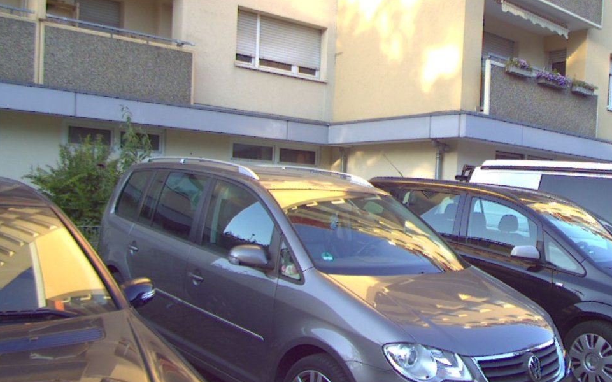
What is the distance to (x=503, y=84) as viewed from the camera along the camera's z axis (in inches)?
497

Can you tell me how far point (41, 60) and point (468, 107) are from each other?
7603 millimetres

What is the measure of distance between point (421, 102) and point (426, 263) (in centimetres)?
953

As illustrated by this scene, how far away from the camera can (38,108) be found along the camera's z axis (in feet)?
36.5

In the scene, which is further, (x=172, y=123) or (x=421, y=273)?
(x=172, y=123)

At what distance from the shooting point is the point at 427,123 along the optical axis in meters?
12.2

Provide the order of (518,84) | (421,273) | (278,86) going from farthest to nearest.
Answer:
1. (278,86)
2. (518,84)
3. (421,273)

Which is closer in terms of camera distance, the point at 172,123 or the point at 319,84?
the point at 172,123

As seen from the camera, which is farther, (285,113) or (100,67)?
(285,113)

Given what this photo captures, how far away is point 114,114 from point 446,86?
640 cm

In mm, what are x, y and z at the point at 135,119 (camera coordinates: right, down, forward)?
(-3141, -1279, 12073)

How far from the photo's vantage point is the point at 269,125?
13.7 meters

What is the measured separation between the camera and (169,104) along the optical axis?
40.8 ft

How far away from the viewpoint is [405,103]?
44.5 ft

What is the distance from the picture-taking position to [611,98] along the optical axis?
1607 cm

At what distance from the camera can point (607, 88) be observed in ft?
52.4

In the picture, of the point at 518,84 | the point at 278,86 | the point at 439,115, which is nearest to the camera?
the point at 439,115

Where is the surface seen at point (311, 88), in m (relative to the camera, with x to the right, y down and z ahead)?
(0.17, -2.33, 15.13)

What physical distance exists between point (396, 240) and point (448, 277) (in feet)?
1.89

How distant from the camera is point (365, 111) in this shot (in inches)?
574

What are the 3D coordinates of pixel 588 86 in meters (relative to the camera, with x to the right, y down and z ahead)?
(6.57, -2.34, 14.40)

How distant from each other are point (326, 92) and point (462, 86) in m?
3.93

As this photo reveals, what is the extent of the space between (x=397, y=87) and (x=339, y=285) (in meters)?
10.8
